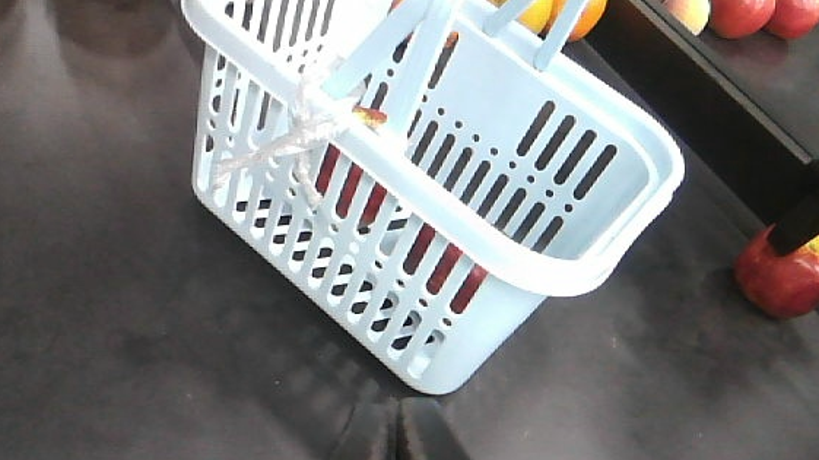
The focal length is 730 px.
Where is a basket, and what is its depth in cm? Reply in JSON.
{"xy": [507, 180], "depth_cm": 55.0}
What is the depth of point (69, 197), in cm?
45.4
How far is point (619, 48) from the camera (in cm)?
84.7
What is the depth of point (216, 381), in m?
0.403
